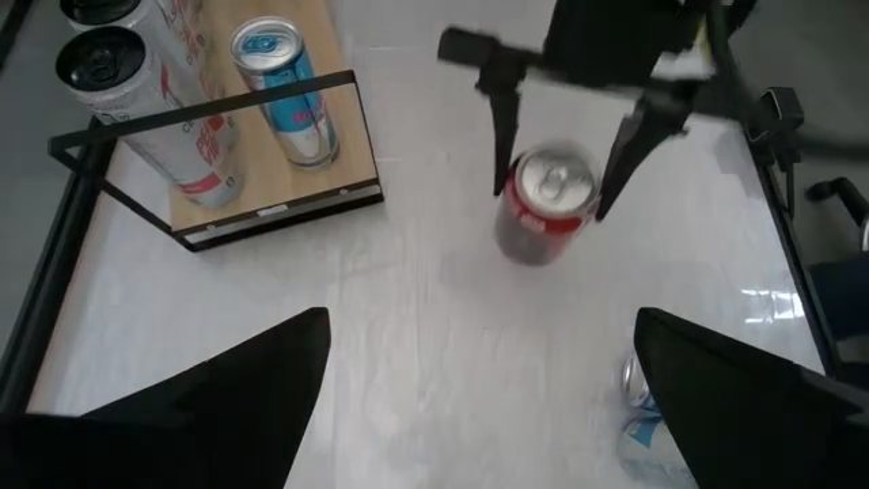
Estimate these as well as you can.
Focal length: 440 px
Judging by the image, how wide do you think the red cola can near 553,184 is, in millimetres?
Something like 60 millimetres.
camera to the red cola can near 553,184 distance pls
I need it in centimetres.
Depth: 28.1 centimetres.
